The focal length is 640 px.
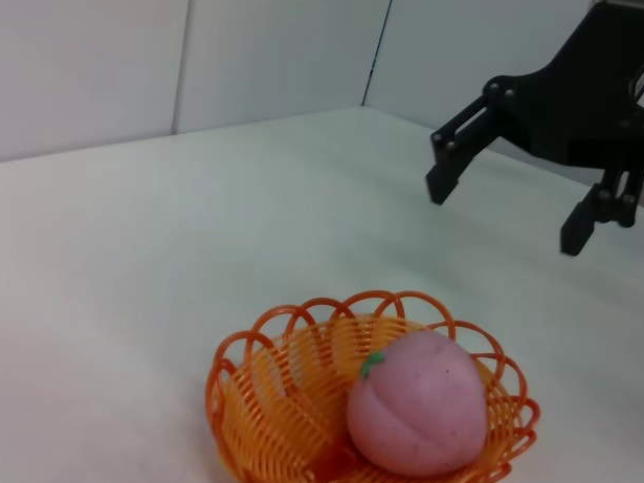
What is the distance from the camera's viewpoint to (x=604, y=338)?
1.374ft

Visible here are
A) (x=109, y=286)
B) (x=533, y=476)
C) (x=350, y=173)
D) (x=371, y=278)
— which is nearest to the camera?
(x=533, y=476)

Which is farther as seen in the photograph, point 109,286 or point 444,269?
point 444,269

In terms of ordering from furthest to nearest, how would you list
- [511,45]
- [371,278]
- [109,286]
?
[511,45]
[371,278]
[109,286]

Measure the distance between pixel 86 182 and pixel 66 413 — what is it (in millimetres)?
229

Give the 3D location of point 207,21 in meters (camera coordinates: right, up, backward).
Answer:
(-0.096, 0.185, -0.541)

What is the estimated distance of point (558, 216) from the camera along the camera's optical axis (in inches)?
24.13

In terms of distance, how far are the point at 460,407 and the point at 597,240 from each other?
39.8 centimetres

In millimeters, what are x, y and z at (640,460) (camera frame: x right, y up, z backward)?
(155, -107, -315)

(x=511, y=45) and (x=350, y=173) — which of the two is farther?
(x=511, y=45)

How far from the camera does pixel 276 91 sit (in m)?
0.663

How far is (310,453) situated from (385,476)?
31 mm

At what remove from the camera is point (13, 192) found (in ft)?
1.350

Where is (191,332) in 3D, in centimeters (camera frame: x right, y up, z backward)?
(-6.6, -4.6, -32.2)

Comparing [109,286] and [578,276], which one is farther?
[578,276]

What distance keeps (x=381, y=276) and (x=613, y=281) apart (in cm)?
20.4

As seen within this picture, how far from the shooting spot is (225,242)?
1.369 ft

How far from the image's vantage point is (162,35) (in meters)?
0.508

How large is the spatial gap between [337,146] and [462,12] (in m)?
0.244

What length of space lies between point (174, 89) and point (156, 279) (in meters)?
0.240

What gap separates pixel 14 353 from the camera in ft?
0.923

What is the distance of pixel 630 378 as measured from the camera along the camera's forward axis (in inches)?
15.01

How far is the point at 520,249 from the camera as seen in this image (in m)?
0.521
